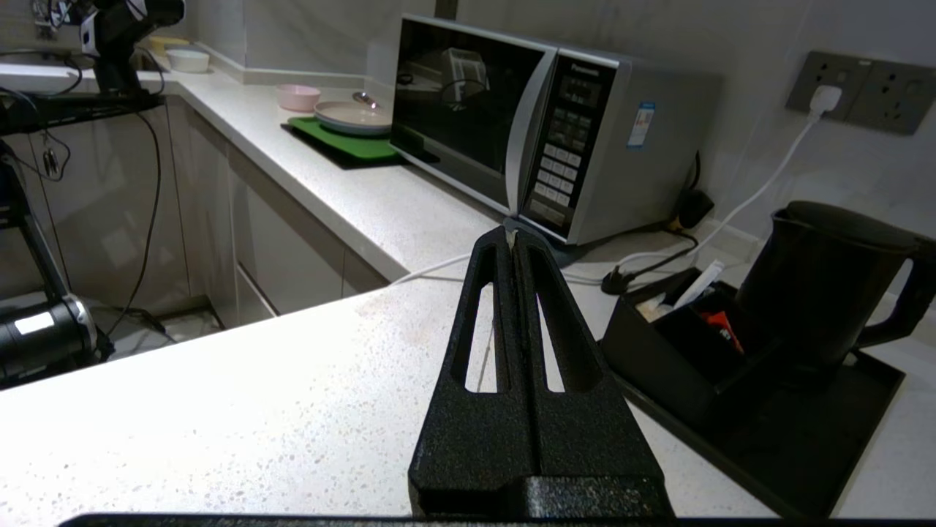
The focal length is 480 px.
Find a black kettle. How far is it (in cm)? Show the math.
Pixel: (833, 257)
Edge pixels: (809, 372), (863, 216)
Apparent size = sqrt((863 - 809)^2 + (372 - 216)^2) = 165 px
Physical size ≈ 17.7 cm
Distance from the camera = focal length * physical size / apparent size = 480 * 17.7 / 165 = 51.5 cm
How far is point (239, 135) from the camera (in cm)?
101.0
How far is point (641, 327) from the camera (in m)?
0.451
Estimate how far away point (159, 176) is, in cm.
140.2
